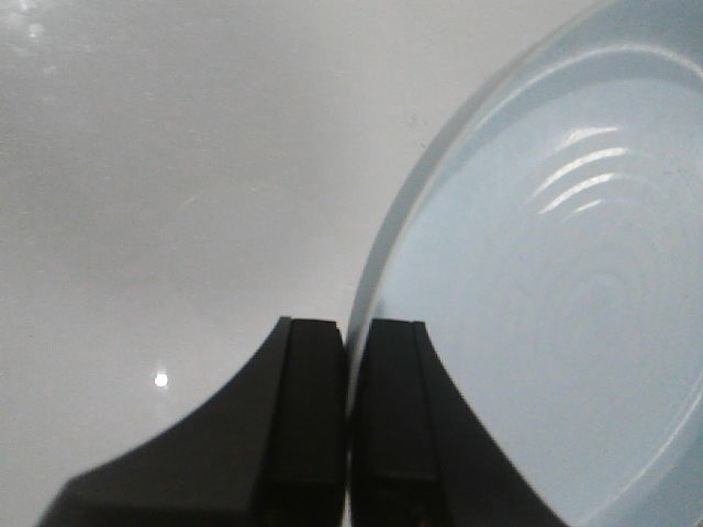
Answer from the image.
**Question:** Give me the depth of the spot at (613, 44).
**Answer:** Somewhere near 0.139m.

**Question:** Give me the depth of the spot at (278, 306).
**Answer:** Somewhere near 0.316m.

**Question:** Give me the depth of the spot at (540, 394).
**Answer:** Somewhere near 0.162m.

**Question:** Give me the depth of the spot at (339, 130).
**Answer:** Somewhere near 0.335m.

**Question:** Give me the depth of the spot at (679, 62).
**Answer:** Somewhere near 0.148m.

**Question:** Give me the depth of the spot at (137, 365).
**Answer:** Somewhere near 0.283m.

